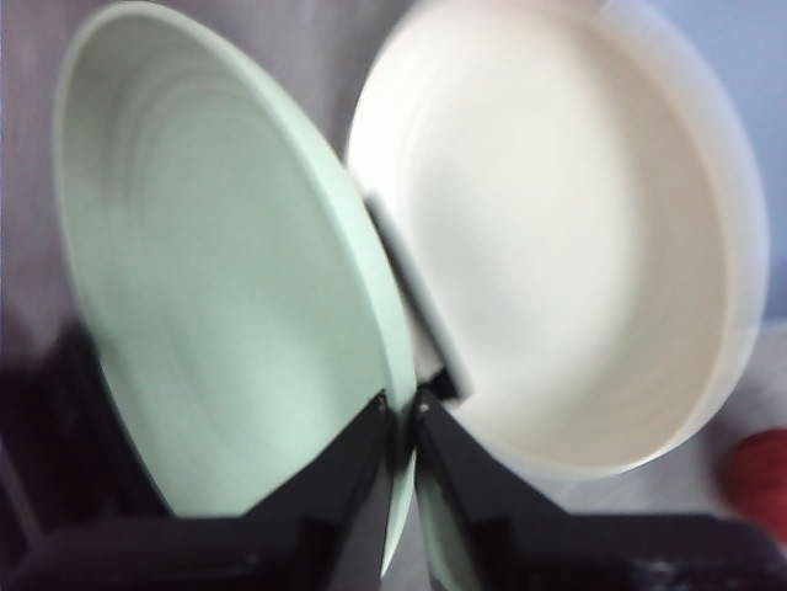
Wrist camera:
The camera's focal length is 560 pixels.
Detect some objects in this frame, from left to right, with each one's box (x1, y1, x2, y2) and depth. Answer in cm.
1. white bowl: [347, 0, 766, 476], 23.1 cm
2. red ball: [721, 428, 787, 544], 33.3 cm

